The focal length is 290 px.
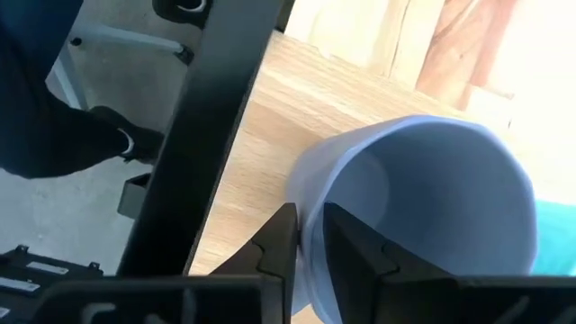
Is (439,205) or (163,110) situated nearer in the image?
(439,205)

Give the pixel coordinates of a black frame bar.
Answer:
(207, 117)

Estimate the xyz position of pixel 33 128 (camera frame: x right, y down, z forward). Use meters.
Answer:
(-0.383, -0.055, 0.434)

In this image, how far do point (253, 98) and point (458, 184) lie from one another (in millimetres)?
124

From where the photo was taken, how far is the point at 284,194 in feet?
0.639

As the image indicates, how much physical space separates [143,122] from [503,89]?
3.196 feet

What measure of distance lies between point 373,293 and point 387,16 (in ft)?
0.774

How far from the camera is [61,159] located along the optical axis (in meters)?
0.486

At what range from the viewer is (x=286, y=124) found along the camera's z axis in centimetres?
19.0

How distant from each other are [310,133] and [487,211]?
4.24 inches

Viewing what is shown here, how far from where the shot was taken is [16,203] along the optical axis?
87.6 centimetres

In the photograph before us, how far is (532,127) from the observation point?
263mm

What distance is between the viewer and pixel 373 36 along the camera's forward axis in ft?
0.770

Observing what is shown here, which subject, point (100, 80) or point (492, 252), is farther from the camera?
point (100, 80)

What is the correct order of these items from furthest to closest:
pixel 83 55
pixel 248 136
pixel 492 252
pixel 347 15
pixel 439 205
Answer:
1. pixel 83 55
2. pixel 347 15
3. pixel 248 136
4. pixel 439 205
5. pixel 492 252

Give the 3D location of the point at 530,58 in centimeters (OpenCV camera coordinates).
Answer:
(21.6, -9.5, 25.6)

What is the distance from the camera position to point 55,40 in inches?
19.97

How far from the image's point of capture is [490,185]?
0.386ft
